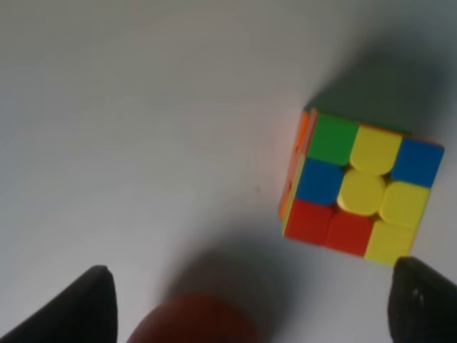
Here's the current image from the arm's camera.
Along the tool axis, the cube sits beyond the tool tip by 0.07 m.
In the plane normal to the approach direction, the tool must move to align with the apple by 0.02 m to the left and 0.07 m down.
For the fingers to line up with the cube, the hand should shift 0.05 m to the right.
